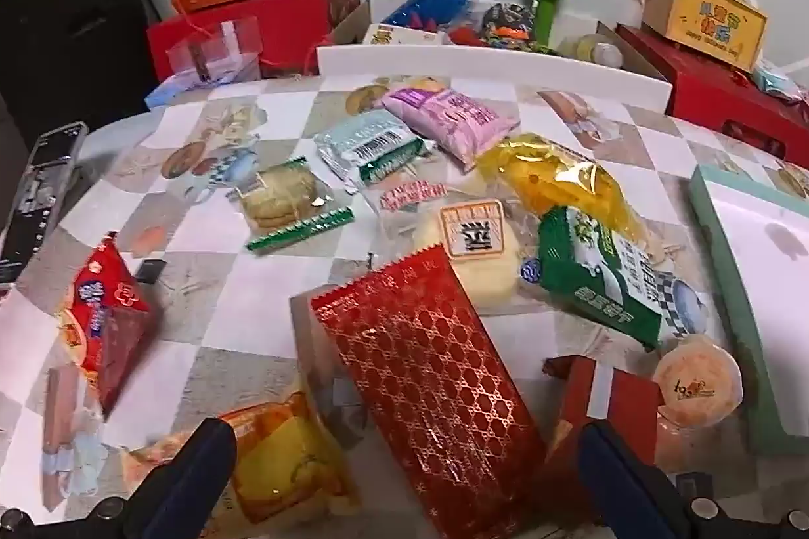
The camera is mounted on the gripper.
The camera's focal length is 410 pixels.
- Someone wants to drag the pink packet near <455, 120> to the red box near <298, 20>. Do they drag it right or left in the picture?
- left
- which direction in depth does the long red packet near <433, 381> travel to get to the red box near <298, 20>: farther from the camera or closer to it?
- farther
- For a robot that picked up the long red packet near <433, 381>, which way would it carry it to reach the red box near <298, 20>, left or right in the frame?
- left
